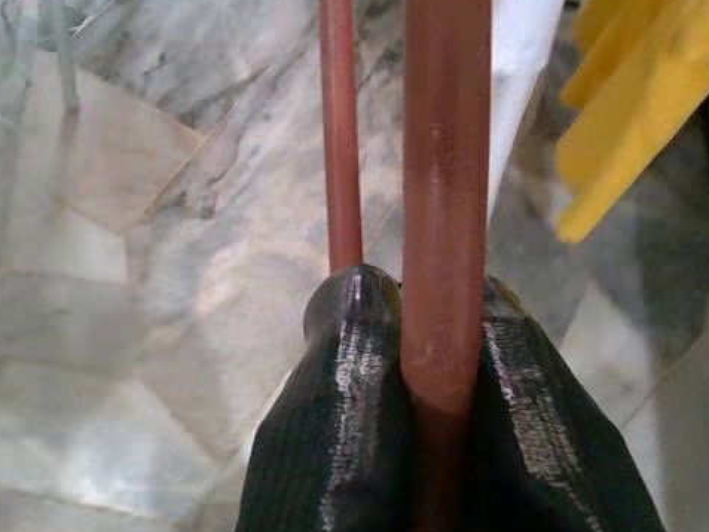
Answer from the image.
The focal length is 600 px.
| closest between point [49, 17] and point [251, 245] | point [251, 245] |
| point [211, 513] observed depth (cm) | 73.8 |
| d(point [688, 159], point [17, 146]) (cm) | 108.1 |
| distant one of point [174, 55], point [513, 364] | point [174, 55] |
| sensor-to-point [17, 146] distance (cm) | 90.7 |
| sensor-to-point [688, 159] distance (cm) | 101.4 |
